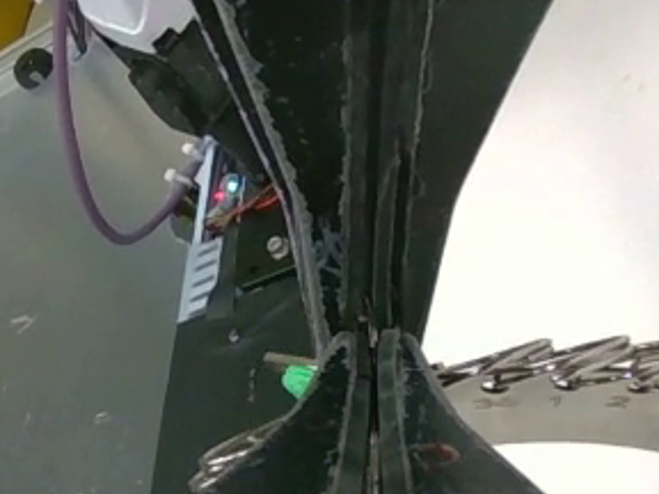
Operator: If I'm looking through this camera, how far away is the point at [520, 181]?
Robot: ~49.4 cm
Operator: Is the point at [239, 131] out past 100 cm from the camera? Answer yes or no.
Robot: no
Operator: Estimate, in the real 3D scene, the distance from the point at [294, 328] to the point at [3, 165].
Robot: ~42.8 cm
